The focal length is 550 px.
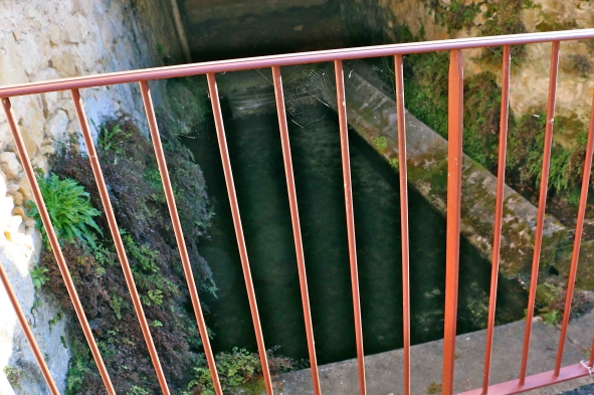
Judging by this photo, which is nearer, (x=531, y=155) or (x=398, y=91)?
(x=398, y=91)

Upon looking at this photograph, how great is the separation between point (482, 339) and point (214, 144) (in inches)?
176

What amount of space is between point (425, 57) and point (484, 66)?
1200 millimetres

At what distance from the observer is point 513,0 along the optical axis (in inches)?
198

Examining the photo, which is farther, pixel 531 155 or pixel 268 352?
pixel 531 155

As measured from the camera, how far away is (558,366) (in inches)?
69.6

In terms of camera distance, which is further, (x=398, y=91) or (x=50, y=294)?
(x=50, y=294)

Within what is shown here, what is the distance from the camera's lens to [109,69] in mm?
4913

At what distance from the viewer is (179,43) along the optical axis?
9.34 m

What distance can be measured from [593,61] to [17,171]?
14.1 ft

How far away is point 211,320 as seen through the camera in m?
4.13

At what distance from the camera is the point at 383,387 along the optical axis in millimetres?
3045

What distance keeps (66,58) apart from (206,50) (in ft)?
22.3

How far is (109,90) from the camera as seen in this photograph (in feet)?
15.1

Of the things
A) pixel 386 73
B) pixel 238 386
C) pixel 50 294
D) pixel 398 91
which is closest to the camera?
pixel 398 91

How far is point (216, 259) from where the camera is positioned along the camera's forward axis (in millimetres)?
4828

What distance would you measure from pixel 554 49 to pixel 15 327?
87.9 inches

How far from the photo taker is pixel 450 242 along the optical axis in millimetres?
1620

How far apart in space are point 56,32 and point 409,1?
4585 millimetres

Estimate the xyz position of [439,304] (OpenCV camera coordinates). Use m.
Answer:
(1.09, 0.82, 4.20)

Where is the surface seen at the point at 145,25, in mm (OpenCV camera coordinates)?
(-1846, -2090, 6715)

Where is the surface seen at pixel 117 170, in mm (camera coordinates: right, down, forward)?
(-1206, -181, 3687)

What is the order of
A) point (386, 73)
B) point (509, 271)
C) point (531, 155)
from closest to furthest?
point (509, 271)
point (531, 155)
point (386, 73)
